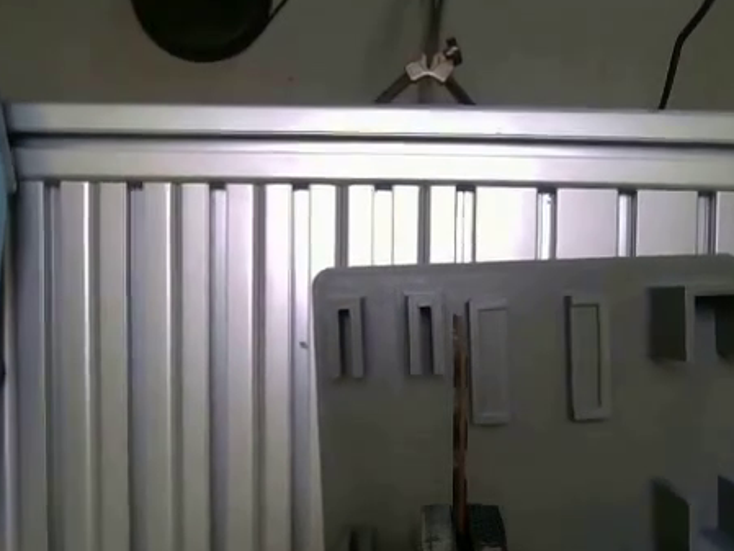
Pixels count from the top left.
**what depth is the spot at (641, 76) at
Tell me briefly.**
The z-distance from the camera to the spot at (641, 76) is 1124 mm.

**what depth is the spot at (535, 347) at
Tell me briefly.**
The z-distance from the camera to the spot at (535, 347) is 300 mm.

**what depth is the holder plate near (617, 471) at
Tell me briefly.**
The z-distance from the camera to the holder plate near (617, 471) is 297 mm.

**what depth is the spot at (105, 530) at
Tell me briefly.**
The z-distance from the camera to the spot at (105, 530) is 312 mm.

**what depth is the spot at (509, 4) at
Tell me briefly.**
The z-distance from the camera to the spot at (509, 4) is 1137 mm.

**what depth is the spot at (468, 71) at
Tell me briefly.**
The z-distance from the camera to the spot at (468, 71) is 1133 mm.

